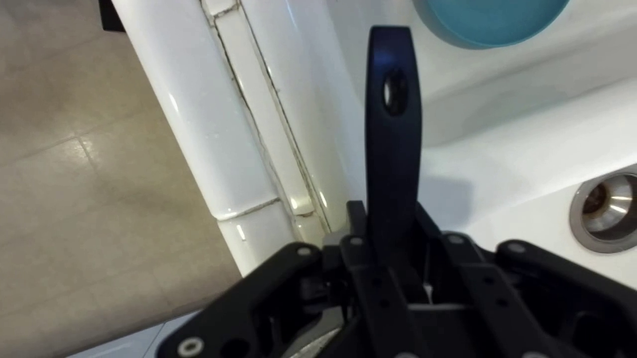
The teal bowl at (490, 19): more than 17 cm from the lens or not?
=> Yes
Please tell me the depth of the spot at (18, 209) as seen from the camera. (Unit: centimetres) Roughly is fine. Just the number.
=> 119
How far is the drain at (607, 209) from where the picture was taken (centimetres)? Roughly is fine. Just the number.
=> 44
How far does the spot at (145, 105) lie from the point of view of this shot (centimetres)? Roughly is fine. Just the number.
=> 111
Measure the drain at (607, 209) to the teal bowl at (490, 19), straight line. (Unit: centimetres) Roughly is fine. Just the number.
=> 29
